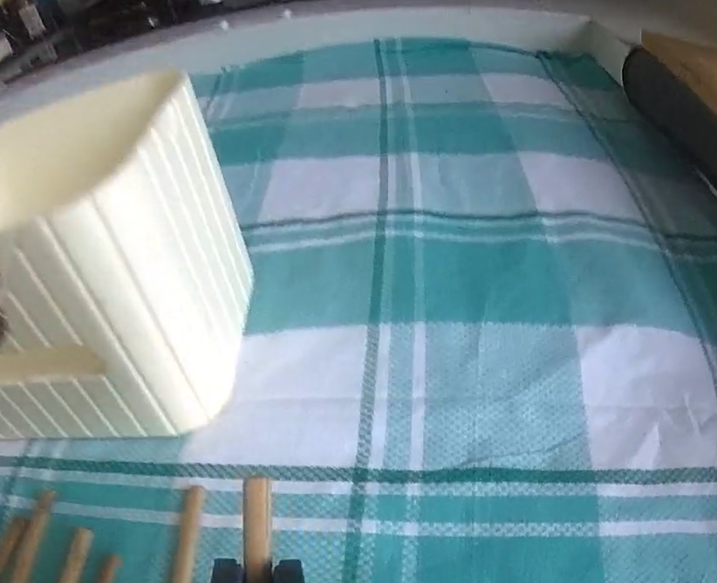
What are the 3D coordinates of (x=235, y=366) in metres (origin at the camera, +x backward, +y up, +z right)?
(-0.249, -0.035, -0.058)

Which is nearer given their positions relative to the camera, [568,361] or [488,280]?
[568,361]

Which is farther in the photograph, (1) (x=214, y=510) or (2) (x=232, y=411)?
(2) (x=232, y=411)

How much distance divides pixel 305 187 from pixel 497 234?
0.437 feet

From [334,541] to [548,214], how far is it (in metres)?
0.235

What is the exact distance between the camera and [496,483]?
19.6cm

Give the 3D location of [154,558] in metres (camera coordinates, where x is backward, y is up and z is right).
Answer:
(-0.182, -0.104, -0.080)

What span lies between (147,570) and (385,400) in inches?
4.87

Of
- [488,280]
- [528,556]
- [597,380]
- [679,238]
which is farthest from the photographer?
[679,238]

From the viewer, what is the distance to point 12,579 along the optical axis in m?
0.171

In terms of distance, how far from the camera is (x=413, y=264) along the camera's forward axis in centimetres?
29.2

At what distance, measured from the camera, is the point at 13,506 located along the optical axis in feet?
0.659

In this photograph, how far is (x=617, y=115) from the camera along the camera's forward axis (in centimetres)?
43.6

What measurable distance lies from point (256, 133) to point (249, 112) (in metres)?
0.056

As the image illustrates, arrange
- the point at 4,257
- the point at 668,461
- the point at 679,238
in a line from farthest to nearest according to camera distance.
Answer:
the point at 679,238
the point at 668,461
the point at 4,257

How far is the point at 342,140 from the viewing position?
1.348 ft

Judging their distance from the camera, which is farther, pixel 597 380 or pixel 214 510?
pixel 597 380

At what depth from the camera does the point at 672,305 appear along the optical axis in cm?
26.0

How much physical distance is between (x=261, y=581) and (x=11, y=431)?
19.4cm

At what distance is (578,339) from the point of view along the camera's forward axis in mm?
245

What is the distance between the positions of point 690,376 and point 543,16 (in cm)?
46.0

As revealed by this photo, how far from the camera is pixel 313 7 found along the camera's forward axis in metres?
0.585

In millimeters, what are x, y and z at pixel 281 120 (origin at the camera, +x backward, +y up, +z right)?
(-455, 154, -61)
